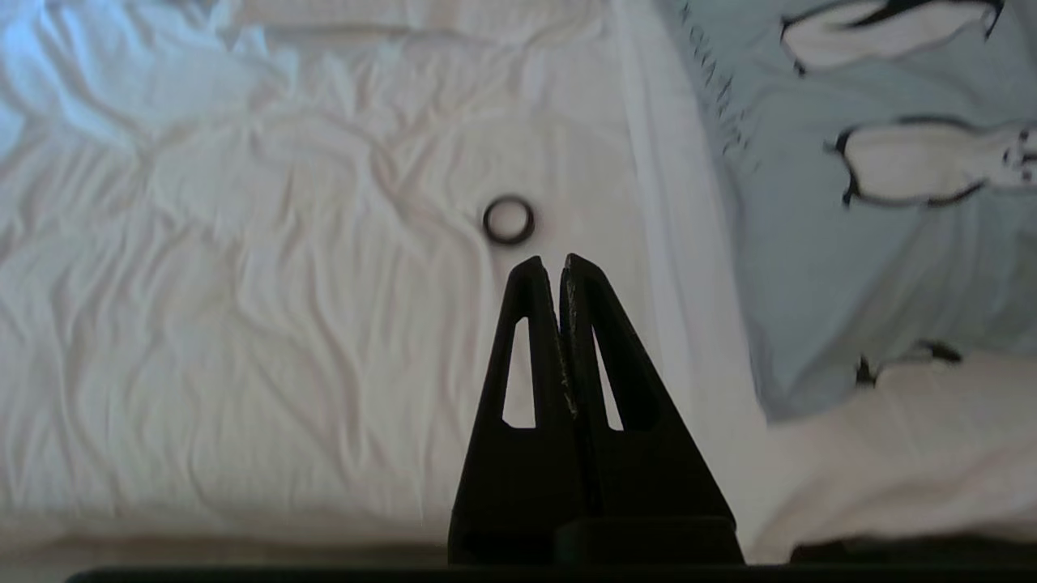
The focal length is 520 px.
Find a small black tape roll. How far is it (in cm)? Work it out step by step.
Pixel: (509, 199)
Edge pixels: (483, 220), (534, 220)
Size in the image = 534 - 483 = 51 px
Physical size ≈ 5.6 cm
Depth = focal length × physical size / size in the image = 520 × 5.6 / 51 = 57.1 cm
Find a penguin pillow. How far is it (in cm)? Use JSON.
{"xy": [869, 94], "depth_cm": 34.2}
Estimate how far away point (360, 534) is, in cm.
50.0
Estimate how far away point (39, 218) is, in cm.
61.4
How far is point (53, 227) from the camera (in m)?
0.608
